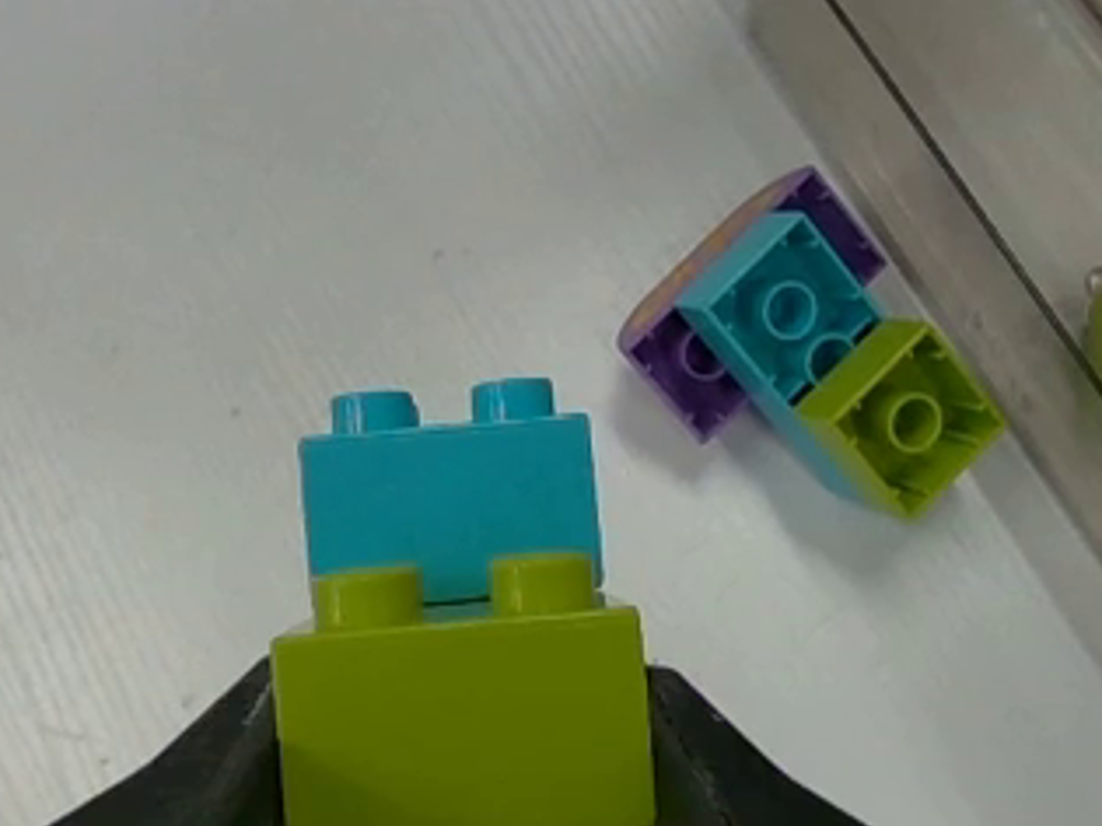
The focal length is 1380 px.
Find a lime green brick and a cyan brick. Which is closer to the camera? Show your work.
Lime green brick: at (474, 722), depth ~ 11.6 cm
Cyan brick: at (397, 488), depth ~ 14.7 cm
Comparison: 11.6 < 14.7
Closer: lime green brick
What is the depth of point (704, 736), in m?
0.12
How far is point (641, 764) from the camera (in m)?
0.12
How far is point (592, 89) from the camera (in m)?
0.37
